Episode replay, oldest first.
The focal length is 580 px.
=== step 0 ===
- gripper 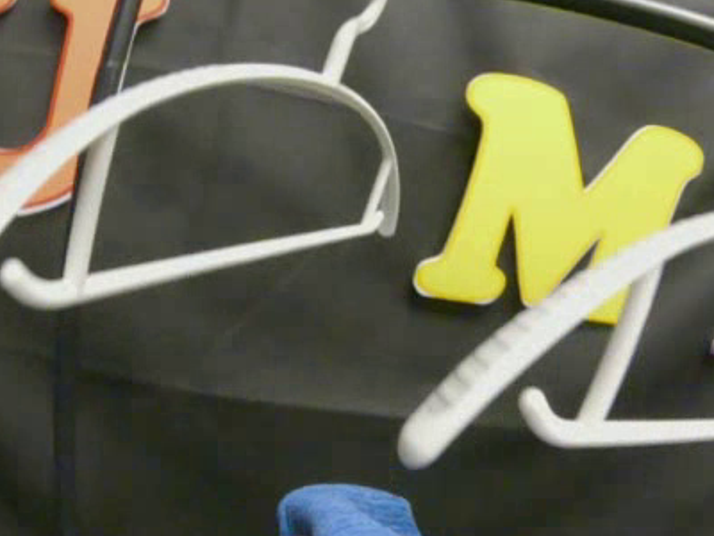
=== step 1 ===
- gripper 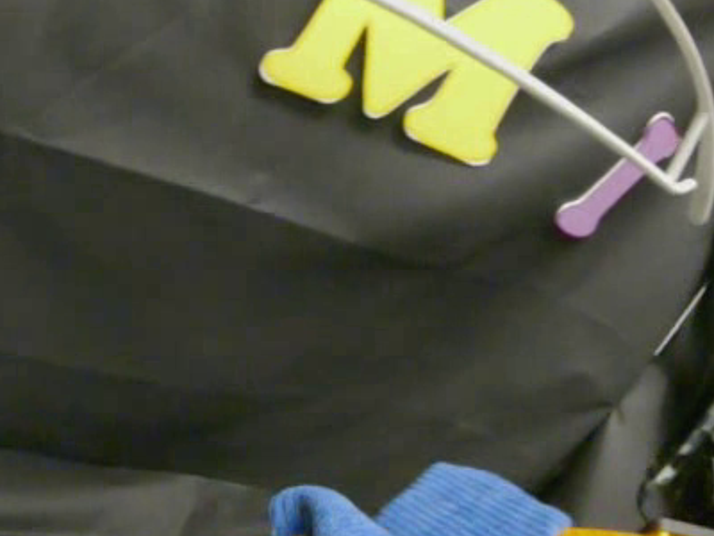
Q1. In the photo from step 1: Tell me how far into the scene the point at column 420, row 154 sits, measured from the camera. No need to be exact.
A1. Roughly 70 cm.

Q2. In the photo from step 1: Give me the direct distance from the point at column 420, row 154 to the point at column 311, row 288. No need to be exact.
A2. Roughly 25 cm in a straight line.

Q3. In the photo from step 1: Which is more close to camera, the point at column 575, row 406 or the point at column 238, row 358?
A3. Looks like the point at column 238, row 358.

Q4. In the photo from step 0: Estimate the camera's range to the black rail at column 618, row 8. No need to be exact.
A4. It's about 19 cm away.

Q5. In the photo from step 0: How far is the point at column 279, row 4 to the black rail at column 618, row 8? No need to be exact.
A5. 37 cm or so.

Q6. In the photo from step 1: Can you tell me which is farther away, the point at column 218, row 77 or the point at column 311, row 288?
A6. The more distant is the point at column 311, row 288.

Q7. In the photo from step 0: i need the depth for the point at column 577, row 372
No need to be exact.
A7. Depth: 68 cm.

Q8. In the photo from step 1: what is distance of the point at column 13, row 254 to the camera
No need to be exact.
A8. It's roughly 61 cm from the lens.

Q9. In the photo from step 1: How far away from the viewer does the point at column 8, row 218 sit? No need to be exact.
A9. 58 cm from the camera.

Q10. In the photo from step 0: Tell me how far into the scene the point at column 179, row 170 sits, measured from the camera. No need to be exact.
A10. Looks like 51 cm.

